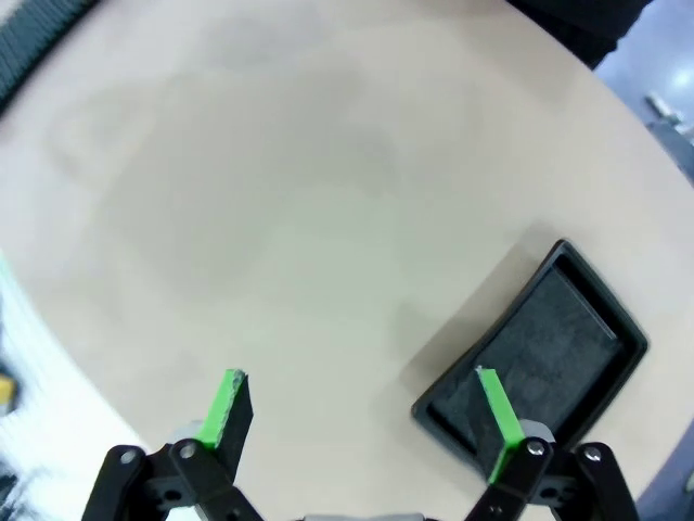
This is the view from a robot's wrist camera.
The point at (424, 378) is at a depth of 307 mm.
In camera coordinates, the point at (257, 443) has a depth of 305 mm.
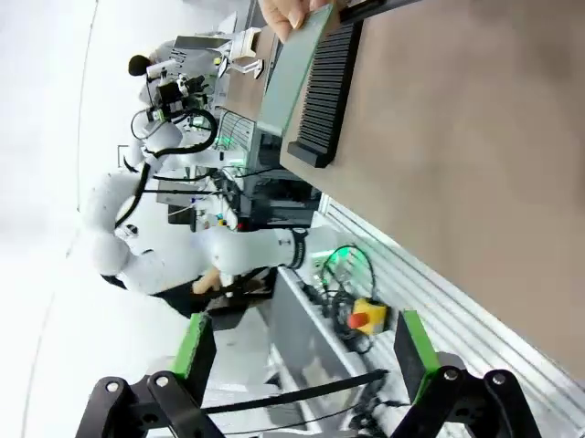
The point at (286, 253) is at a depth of 967 mm.
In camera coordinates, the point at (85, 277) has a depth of 3635 mm.
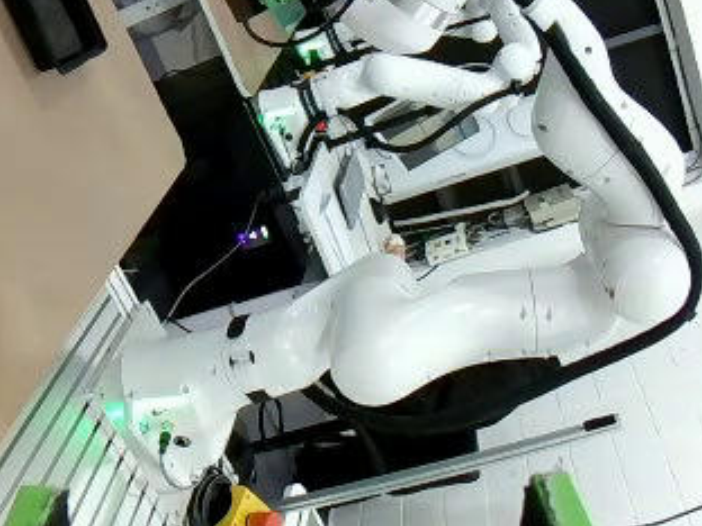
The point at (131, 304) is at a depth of 1132 mm.
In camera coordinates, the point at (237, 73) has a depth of 1985 mm.
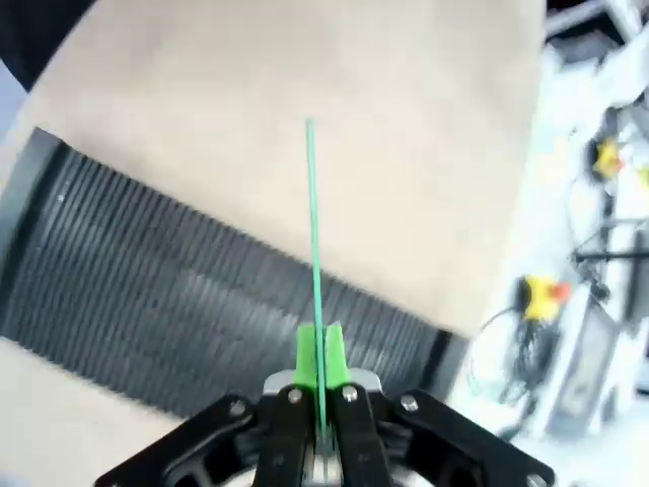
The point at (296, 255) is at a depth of 356 mm.
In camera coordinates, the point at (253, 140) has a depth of 339 mm.
